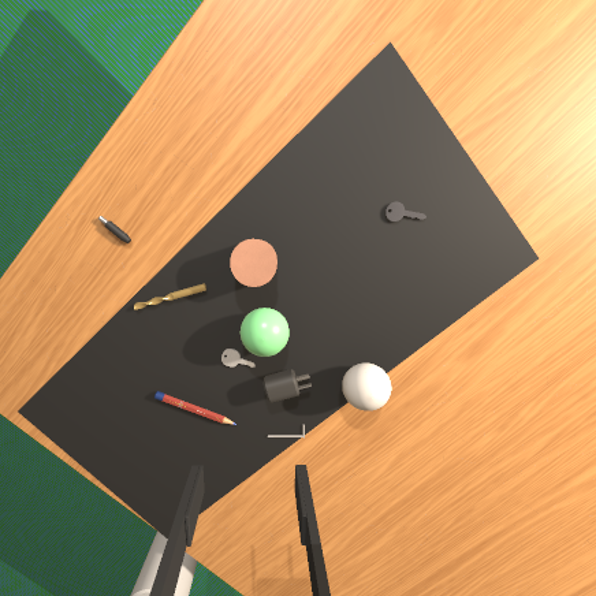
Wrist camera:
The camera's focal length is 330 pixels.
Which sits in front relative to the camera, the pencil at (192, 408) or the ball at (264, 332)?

the ball

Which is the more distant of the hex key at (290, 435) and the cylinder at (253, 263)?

the hex key

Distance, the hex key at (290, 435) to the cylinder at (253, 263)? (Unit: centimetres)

approximately 23.9 centimetres

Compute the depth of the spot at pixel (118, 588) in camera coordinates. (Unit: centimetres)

approximately 146.3 centimetres

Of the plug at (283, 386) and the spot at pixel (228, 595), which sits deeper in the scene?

the spot at pixel (228, 595)

